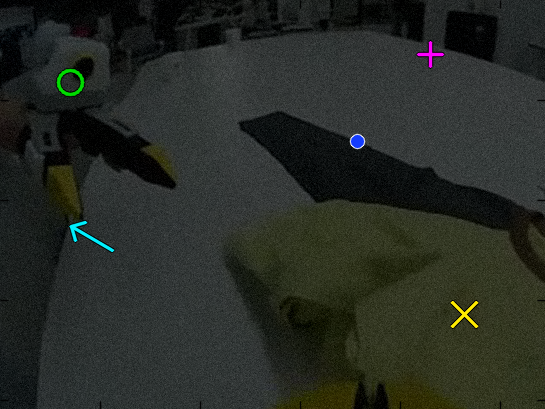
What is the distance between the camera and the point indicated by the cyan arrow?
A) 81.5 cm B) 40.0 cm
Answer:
B)
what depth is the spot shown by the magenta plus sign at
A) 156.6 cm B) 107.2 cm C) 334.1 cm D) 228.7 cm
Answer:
B)
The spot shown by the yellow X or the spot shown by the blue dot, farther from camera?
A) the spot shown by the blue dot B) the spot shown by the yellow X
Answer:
A)
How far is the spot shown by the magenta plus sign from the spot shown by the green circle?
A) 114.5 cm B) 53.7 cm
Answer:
A)
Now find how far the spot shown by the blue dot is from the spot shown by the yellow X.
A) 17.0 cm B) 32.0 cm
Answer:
B)
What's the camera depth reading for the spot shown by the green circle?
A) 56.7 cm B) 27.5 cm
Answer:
B)
